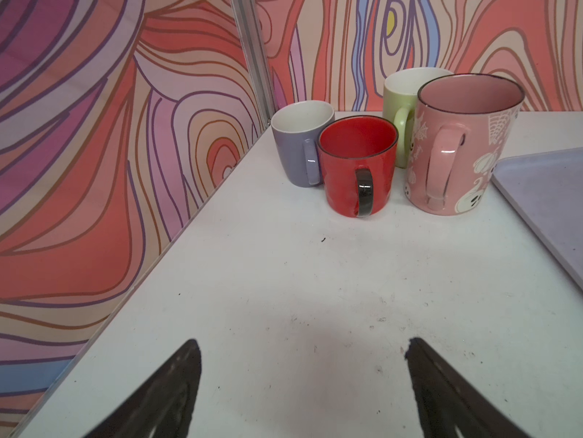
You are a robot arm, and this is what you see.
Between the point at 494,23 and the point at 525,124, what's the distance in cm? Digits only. 15.7
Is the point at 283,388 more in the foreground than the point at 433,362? no
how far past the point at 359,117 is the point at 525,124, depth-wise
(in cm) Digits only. 6.8
